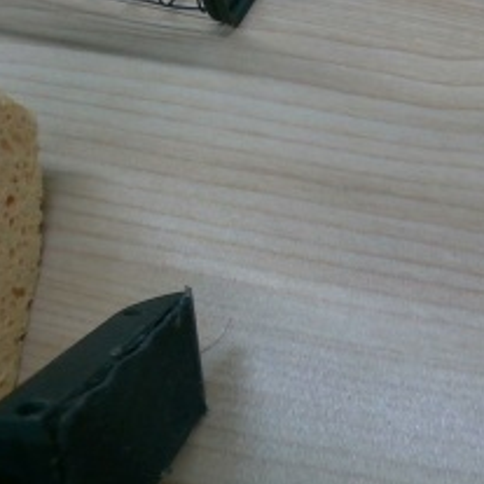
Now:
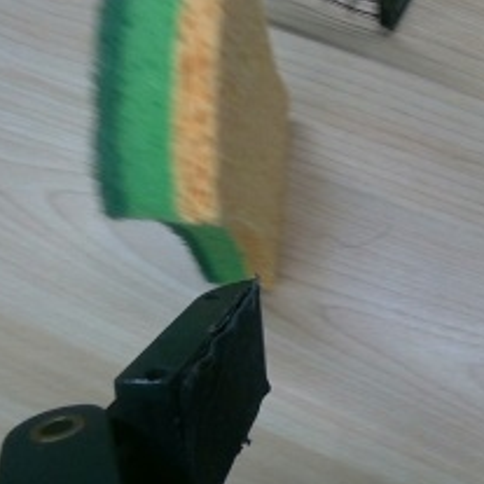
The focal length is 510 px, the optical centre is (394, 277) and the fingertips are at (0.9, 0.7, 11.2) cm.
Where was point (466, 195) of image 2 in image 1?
[370, 248]
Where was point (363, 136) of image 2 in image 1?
[186, 178]
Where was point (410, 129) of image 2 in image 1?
[266, 157]
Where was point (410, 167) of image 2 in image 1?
[267, 215]
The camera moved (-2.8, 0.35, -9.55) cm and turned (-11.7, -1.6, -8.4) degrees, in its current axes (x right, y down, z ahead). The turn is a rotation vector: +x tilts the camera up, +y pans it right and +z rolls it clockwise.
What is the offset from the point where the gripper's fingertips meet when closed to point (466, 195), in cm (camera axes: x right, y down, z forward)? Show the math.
Same point in image 1: (370, 248)
Lens distortion: small
Corrected for the turn = (370, 248) rotated by (11.7, 1.6, 8.4) degrees = (396, 139)
Shift in x = 396 - 466 = -70 px
Pixels from centre = 396 - 394 = 2 px
Depth = (focal length * move right - pixels from centre * move ahead) / shift = (510 * (-2.8) - 2 * (-9.55)) / (-70) = (-1428 - (-19.1)) / (-70) = -1408.9 / (-70) = 20.1 cm
Right of the camera = (x - centre x) * depth / focal length = (466 - 394) * 20.1 / 510 = 2.8 cm
Down from the camera = (y - centre y) * depth / focal length = (195 - 277) * 20.1 / 510 = -3.2 cm
From the fingertips = (right, down, depth) - fingertips = (2.8, -3.2, 20.1) - (0.9, 0.7, 11.2) = (1.9, -3.9, 8.9) cm
Would the fingertips close on that exact spot? no
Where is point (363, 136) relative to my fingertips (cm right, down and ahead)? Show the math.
Same point in image 1: (186, 178)
Lens distortion: small
Corrected for the turn = (186, 178) rotated by (11.7, 1.6, 8.4) degrees = (214, 35)
Shift in x = 214 - 363 = -149 px
Pixels from centre = 214 - 394 = -180 px
Depth = (focal length * move right - pixels from centre * move ahead) / shift = (510 * (-2.8) - (-180) * (-9.55)) / (-149) = (-1428 - 1719) / (-149) = -3147 / (-149) = 21.1 cm
Right of the camera = (x - centre x) * depth / focal length = (363 - 394) * 21.1 / 510 = -1.3 cm
Down from the camera = (y - centre y) * depth / focal length = (136 - 277) * 21.1 / 510 = -5.8 cm
From the fingertips = (right, down, depth) - fingertips = (-1.3, -5.8, 21.1) - (0.9, 0.7, 11.2) = (-2.2, -6.5, 9.9) cm
Would the fingertips close on that exact spot? no
